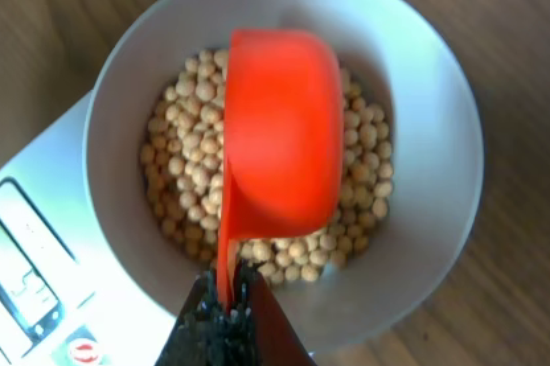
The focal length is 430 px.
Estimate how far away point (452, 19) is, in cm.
21.7
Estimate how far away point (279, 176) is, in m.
0.107
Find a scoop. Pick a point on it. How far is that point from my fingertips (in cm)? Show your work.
Where the fingertips would meet: pixel (215, 313), depth: about 9.5 cm
Scoop: pixel (283, 120), depth: about 10.6 cm
Ahead = object depth - fingertip depth = 10.6 - 9.5 = 1.1 cm
Right of the fingertips: about 1.7 cm
Down from the fingertips: about -4.4 cm
Total distance = sqrt(ahead^2 + right^2 + down^2) = sqrt(1.1^2 + 1.7^2 + (-4.4)^2) = 4.8 cm
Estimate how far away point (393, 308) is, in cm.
12.4
